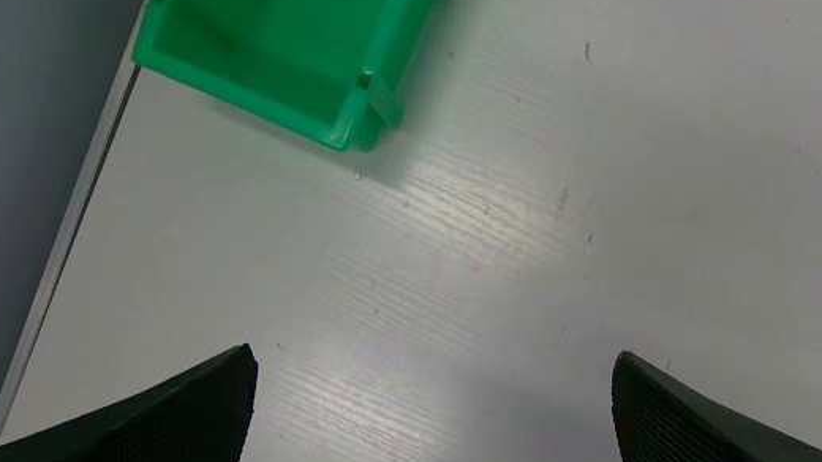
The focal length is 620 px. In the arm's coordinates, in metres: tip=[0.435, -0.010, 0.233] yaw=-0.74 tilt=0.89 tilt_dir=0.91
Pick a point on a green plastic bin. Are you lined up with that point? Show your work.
Green plastic bin: at (290, 7)
Going straight down, the gripper lands at: (481, 317)
Error right in the picture: about -0.118 m
Error up in the picture: about 0.186 m
Picture right, in the arm's axes = (cos(yaw), sin(yaw)) = (cos(-0.74), sin(-0.74)) = (0.738, -0.674)
Picture up, in the arm's axes = (-sin(yaw), cos(yaw)) = (0.674, 0.738)
Move = error right * picture right + error up * picture up = -0.118 * (0.738, -0.674) + 0.186 * (0.674, 0.738) = (0.038, 0.217) m
Target = tip + move = (0.435, -0.010) + (0.038, 0.217) = (0.473, 0.207) m
Length of the move = sqrt(0.038^2 + 0.217^2) = 0.220 m
Lined up (within 0.02 m)? 0.220 >= 0.02, so no
